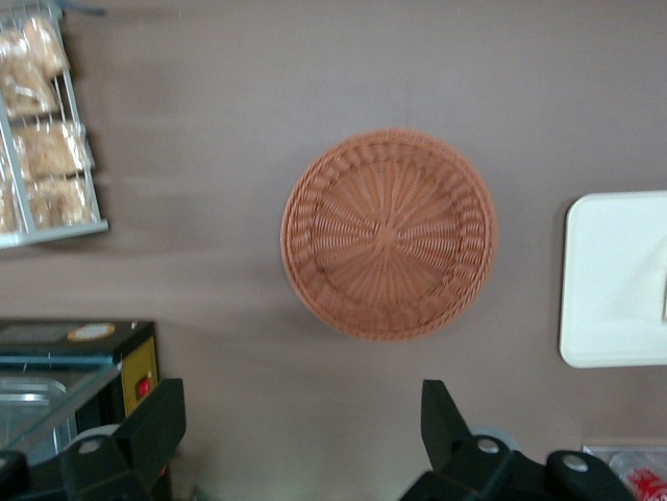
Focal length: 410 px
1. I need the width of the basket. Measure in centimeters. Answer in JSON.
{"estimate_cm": 29.2}
